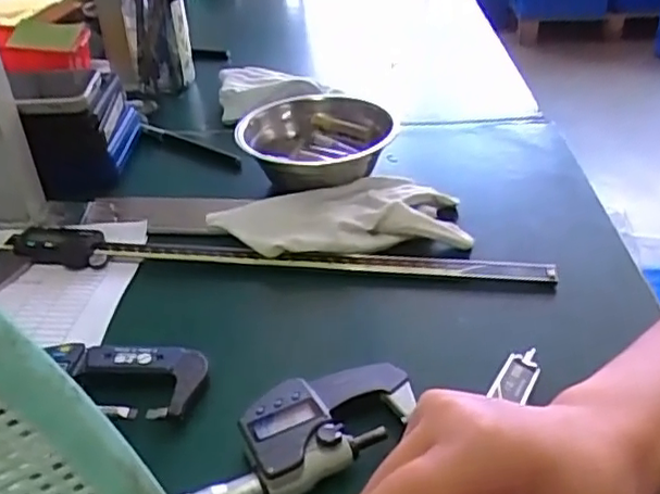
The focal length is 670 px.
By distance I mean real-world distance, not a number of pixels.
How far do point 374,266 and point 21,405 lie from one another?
262 millimetres

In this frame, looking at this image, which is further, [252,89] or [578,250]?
[252,89]

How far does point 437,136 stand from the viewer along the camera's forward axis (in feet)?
1.99

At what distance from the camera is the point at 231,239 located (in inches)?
18.08

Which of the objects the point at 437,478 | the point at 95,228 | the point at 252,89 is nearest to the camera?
the point at 437,478

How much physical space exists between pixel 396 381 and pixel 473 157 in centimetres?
28.5

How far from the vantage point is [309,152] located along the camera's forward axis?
1.785ft

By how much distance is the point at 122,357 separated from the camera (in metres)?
0.37

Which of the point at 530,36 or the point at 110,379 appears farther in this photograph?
the point at 530,36

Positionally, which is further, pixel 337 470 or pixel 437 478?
pixel 337 470

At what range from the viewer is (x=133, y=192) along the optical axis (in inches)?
21.21

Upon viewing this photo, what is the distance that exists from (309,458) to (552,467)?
0.417ft

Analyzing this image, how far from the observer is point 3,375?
0.21 m

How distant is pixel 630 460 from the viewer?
0.764ft

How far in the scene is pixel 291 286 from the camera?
45.5cm

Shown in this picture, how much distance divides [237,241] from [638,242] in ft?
2.54

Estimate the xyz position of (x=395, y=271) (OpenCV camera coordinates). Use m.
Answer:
(0.043, 0.016, 0.439)

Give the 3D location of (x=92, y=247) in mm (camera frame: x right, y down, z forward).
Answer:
(-166, 0, 464)

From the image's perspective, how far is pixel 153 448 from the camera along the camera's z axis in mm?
355

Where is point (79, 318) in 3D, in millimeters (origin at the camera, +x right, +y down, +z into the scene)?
(-158, 45, 419)

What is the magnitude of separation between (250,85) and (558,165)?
0.953 feet

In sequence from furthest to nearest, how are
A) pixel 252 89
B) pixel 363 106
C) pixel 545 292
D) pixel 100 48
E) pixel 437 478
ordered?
pixel 100 48 > pixel 252 89 > pixel 363 106 > pixel 545 292 > pixel 437 478

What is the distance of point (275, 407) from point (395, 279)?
142 millimetres
